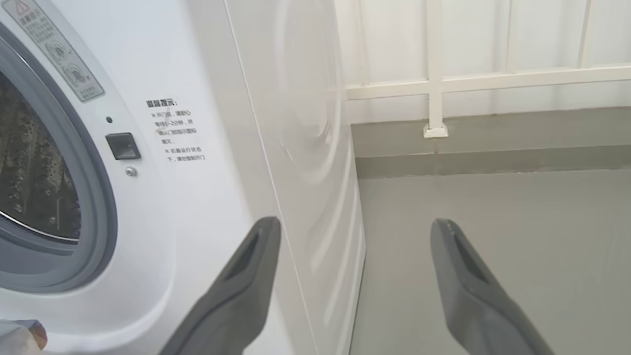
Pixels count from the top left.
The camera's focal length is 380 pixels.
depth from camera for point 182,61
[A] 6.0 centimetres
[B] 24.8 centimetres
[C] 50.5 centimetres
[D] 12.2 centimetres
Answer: [B] 24.8 centimetres
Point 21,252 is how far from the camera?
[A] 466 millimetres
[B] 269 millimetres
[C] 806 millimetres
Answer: [A] 466 millimetres
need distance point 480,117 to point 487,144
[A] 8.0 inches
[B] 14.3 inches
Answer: [A] 8.0 inches
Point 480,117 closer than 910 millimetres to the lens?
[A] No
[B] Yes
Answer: [A] No
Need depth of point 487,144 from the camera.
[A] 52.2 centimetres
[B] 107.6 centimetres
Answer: [B] 107.6 centimetres
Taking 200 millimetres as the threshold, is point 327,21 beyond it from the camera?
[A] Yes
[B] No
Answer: [A] Yes
